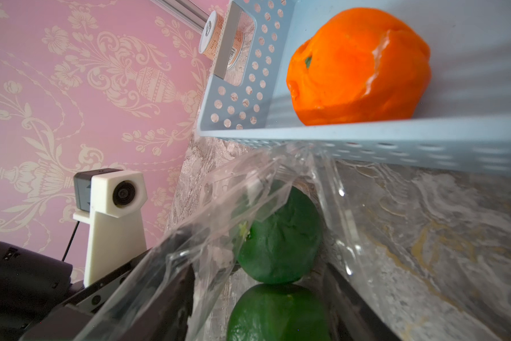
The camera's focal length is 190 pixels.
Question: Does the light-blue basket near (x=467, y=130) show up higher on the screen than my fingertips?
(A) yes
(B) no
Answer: (A)

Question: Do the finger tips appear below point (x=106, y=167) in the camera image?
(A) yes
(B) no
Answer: (A)

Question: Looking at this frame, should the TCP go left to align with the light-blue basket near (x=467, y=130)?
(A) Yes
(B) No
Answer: (B)

